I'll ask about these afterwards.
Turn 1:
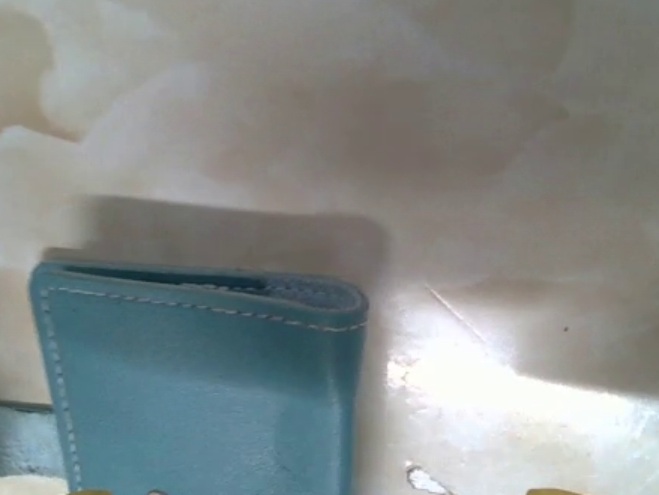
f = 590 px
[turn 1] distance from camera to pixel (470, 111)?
Close to 10.3cm.
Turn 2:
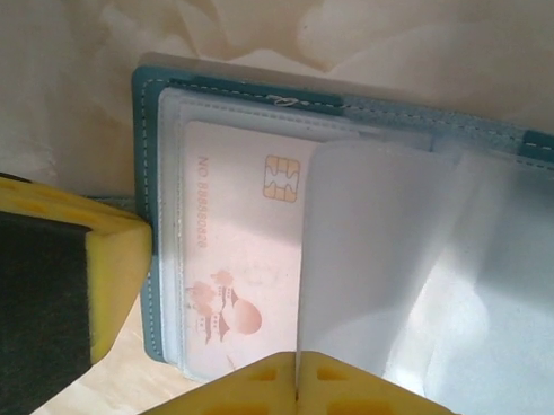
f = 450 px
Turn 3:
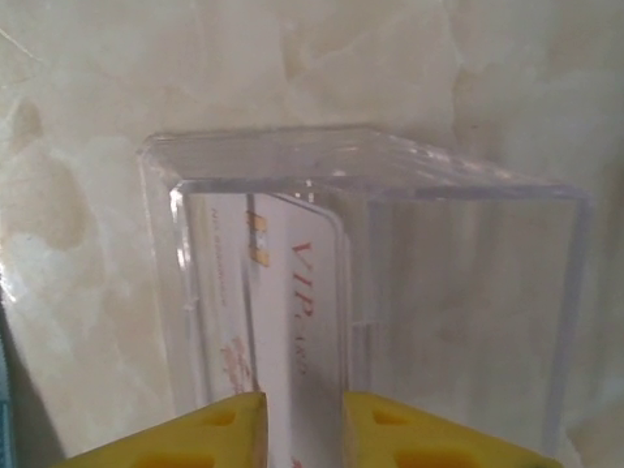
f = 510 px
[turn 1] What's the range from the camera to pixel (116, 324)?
About 11.3cm from the camera.
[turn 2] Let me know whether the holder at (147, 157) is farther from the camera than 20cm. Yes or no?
No.
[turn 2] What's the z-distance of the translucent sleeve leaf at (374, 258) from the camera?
Around 11.8cm.
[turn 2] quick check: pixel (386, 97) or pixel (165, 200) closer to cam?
That's pixel (386, 97).
